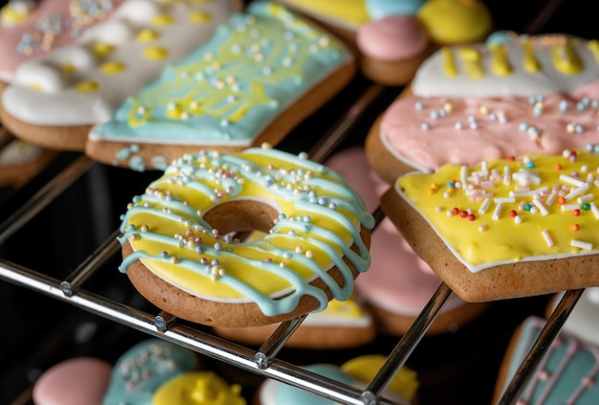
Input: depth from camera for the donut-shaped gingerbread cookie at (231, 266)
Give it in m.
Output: Approximately 0.343 m.
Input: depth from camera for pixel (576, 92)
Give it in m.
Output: Approximately 0.411 m.
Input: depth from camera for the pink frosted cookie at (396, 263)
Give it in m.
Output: Approximately 0.446 m.
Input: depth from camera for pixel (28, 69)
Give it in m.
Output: Approximately 0.416 m.
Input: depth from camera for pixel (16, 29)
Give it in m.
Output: Approximately 0.452 m.
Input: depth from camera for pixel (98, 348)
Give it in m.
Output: Approximately 0.511 m.
